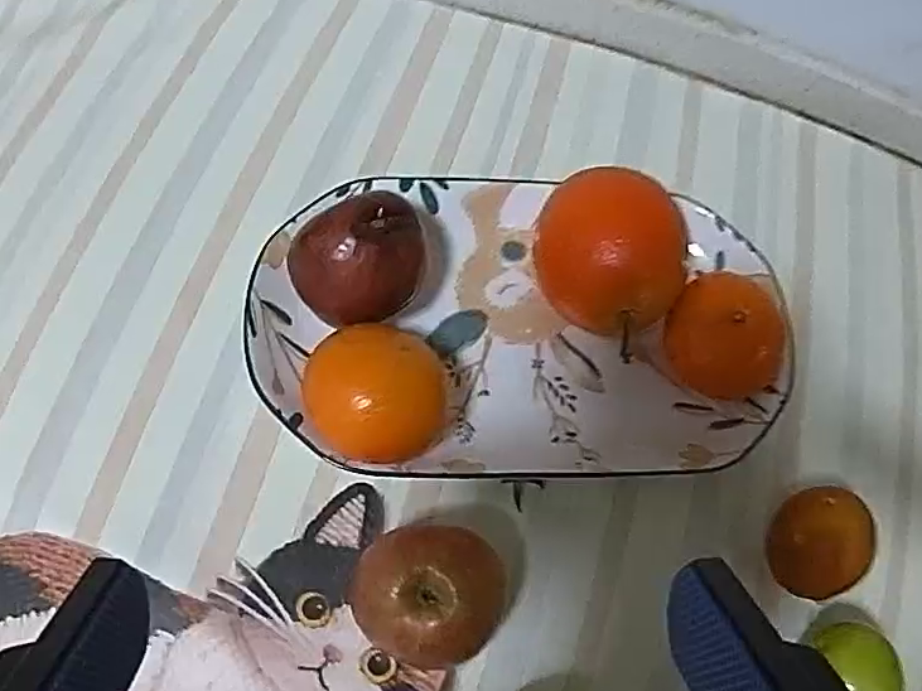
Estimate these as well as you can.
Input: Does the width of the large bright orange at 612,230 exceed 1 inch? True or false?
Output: True.
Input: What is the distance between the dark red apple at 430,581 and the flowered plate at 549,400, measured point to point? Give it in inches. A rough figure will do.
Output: 5
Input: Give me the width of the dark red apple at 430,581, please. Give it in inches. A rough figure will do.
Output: 2
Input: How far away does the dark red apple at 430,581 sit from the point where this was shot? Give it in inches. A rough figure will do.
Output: 11
